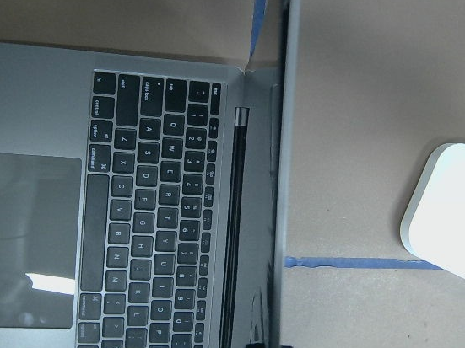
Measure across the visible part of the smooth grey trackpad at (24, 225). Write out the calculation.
Real span ≈ 13.8 cm
Endpoints: (23, 327), (26, 155)
Apparent span = √((26 − 23)² + (327 − 155)²) = 172 px
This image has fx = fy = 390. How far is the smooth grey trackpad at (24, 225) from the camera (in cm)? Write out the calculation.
Distance from the camera = focal length × real span ÷ apparent span = 390 × 13.8 ÷ 172 = 31.3 cm
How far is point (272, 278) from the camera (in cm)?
13.2
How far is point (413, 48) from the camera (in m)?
0.38
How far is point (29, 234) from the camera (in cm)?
31.1
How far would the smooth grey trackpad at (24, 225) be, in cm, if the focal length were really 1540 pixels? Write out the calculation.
Distance from the camera = focal length × real span ÷ apparent span = 1540 × 13.8 ÷ 172 = 123.6 cm
